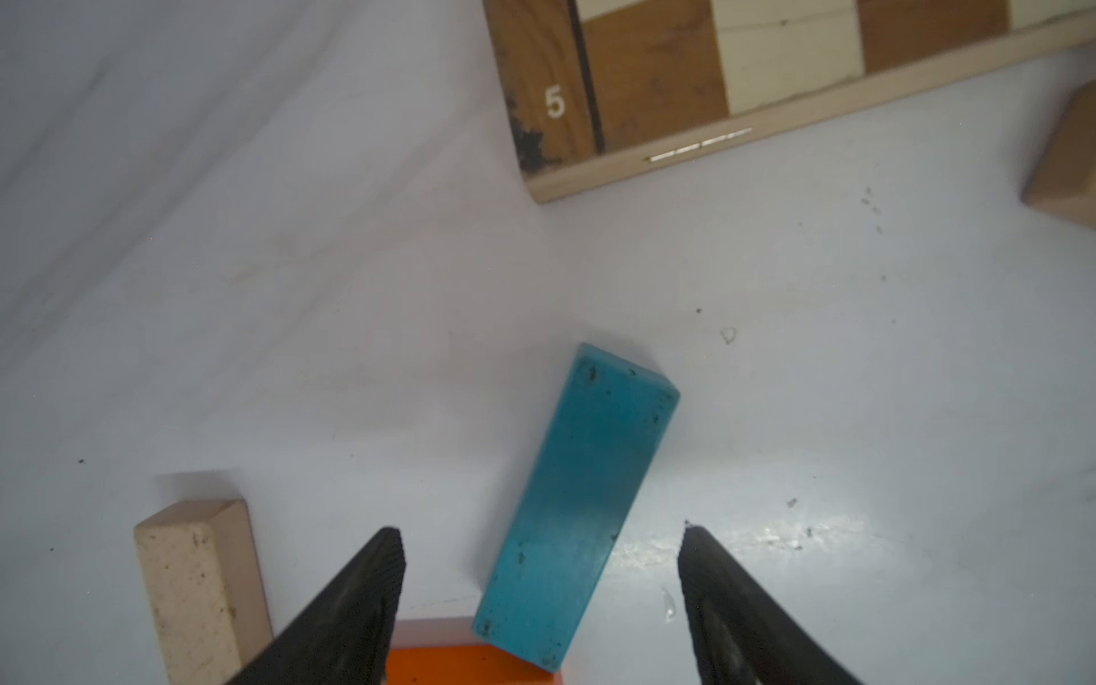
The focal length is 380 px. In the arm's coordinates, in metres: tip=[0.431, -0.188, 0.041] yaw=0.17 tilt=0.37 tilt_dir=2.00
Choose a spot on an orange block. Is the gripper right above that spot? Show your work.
Orange block: pixel (468, 658)
Spot straight below the gripper: (548, 515)
Gap right in the picture ≈ -0.028 m
Gap up in the picture ≈ -0.057 m
Picture right, in the arm's axes = (cos(yaw), sin(yaw)) = (cos(0.17), sin(0.17)) = (0.986, 0.169)
Picture up, in the arm's axes = (-sin(yaw), cos(yaw)) = (-0.169, 0.986)
Move = gap right · picture right + gap up · picture up = -0.028 · (0.986, 0.169) + (-0.057) · (-0.169, 0.986) = (-0.018, -0.061) m
Target = tip + move = (0.431, -0.188) + (-0.018, -0.061) = (0.413, -0.249) m
Distance to move = √((-0.018)² + (-0.061)²) = 0.064 m
Lined up (within 0.02 m)? 0.064 ≥ 0.02, so no
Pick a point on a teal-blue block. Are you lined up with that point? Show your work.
Teal-blue block: pixel (578, 504)
Spot straight below the gripper: (548, 515)
Gap right in the picture ≈ 0.009 m
Gap up in the picture ≈ 0.004 m
Picture right, in the arm's axes = (cos(yaw), sin(yaw)) = (cos(0.17), sin(0.17)) = (0.986, 0.169)
Picture up, in the arm's axes = (-sin(yaw), cos(yaw)) = (-0.169, 0.986)
Move = gap right · picture right + gap up · picture up = 0.009 · (0.986, 0.169) + 0.004 · (-0.169, 0.986) = (0.008, 0.005) m
Target = tip + move = (0.431, -0.188) + (0.008, 0.005) = (0.439, -0.183) m
Distance to move = √(0.008² + 0.005²) = 0.009 m
Lined up (within 0.02 m)? 0.009 < 0.02, so yes
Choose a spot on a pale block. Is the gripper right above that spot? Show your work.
Pale block: pixel (198, 587)
Spot straight below the gripper: (548, 515)
Gap right in the picture ≈ -0.116 m
Gap up in the picture ≈ -0.030 m
Picture right, in the arm's axes = (cos(yaw), sin(yaw)) = (cos(0.17), sin(0.17)) = (0.986, 0.169)
Picture up, in the arm's axes = (-sin(yaw), cos(yaw)) = (-0.169, 0.986)
Move = gap right · picture right + gap up · picture up = -0.116 · (0.986, 0.169) + (-0.030) · (-0.169, 0.986) = (-0.109, -0.049) m
Target = tip + move = (0.431, -0.188) + (-0.109, -0.049) = (0.322, -0.237) m
Distance to move = √((-0.109)² + (-0.049)²) = 0.120 m
Lined up (within 0.02 m)? 0.120 ≥ 0.02, so no
